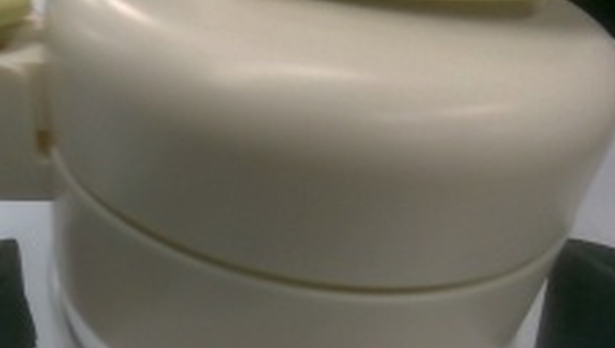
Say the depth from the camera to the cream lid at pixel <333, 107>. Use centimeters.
5.8 cm.

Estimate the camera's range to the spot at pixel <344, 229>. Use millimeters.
63 mm.

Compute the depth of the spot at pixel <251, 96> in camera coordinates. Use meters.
0.058 m.

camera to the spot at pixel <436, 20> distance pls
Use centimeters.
7.3 cm.

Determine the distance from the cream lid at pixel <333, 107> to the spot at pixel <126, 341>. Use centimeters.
3.8 cm.

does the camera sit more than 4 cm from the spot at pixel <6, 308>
Yes.

